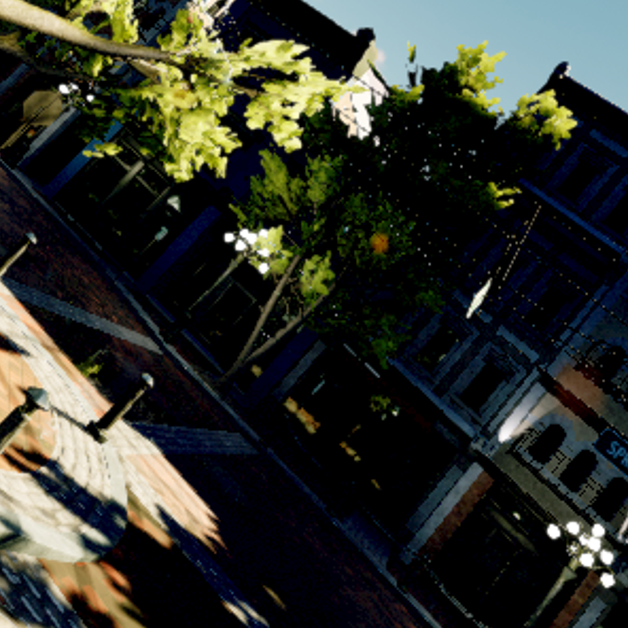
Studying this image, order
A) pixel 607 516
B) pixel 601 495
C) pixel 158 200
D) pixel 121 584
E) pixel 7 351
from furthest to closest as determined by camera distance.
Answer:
pixel 158 200 → pixel 607 516 → pixel 601 495 → pixel 7 351 → pixel 121 584

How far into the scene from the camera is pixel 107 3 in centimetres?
479

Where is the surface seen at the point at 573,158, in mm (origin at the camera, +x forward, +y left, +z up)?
(20863, -8117, 4984)

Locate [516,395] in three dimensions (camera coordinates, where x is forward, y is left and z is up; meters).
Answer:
(19.79, -5.60, -2.03)

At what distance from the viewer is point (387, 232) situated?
16316mm

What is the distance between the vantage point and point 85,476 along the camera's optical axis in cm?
698

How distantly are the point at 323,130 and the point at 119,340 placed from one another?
889 cm

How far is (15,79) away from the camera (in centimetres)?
2413

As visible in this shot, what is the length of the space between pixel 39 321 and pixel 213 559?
4325mm

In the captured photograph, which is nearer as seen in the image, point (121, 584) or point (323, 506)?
point (121, 584)

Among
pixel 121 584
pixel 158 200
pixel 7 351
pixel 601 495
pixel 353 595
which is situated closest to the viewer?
pixel 121 584

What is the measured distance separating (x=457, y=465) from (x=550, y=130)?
9.32 meters

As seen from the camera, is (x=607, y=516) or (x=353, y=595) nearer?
(x=353, y=595)

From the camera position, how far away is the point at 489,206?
1682cm

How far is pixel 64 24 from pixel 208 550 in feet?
20.9

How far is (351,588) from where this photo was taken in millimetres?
12483

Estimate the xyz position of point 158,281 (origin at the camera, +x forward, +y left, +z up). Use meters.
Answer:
(21.63, 4.96, 1.20)

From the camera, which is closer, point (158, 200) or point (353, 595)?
point (353, 595)

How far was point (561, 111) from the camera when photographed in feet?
53.2

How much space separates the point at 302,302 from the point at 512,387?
701cm

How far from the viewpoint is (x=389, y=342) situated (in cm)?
1639

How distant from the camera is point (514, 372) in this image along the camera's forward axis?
19956 millimetres

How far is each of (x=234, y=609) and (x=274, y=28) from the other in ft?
66.7
